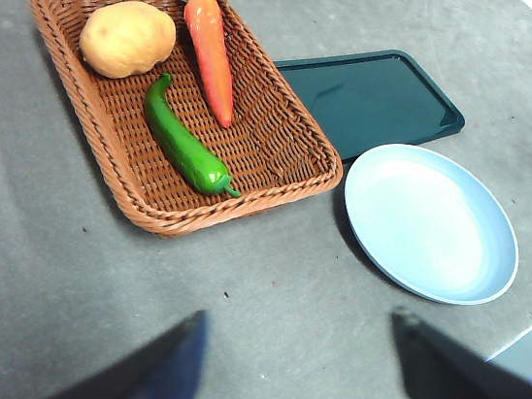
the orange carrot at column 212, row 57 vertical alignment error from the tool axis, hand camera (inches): up 3.2
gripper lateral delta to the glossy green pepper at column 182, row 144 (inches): left 4.0
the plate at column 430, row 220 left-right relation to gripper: right
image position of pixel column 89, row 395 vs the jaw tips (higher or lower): lower
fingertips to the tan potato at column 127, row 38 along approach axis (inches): 12.5
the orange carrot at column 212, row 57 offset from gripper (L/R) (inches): left 3.5
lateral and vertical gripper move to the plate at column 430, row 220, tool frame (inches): right 5.6, down 3.4
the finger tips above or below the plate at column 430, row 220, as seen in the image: below
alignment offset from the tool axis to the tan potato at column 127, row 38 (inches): left 6.1, up 3.8
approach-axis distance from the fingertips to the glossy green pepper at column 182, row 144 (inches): 10.5
